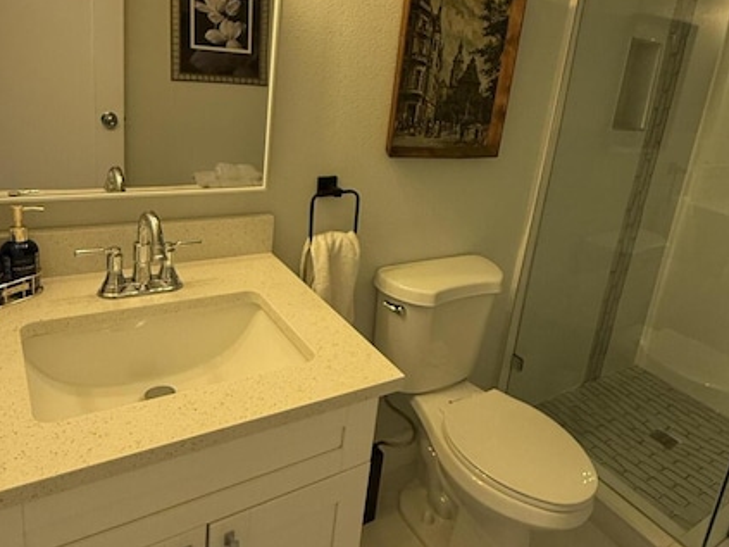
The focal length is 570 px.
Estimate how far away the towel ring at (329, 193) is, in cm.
160.5
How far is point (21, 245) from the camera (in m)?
1.151
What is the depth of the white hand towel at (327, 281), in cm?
158.9
